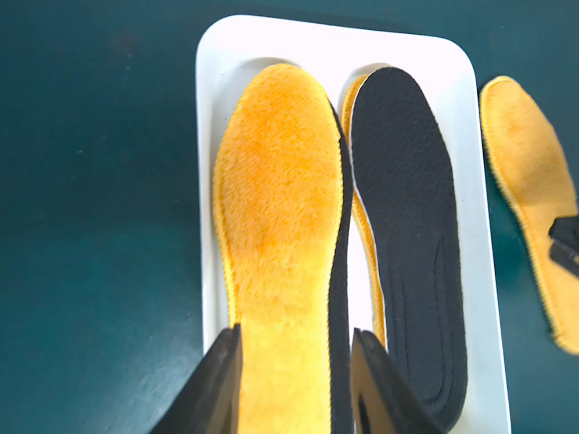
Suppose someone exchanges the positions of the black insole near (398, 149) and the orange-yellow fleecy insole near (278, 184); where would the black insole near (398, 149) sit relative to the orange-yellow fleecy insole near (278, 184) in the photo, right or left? left
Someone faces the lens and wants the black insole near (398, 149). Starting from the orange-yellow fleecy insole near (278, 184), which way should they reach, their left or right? left
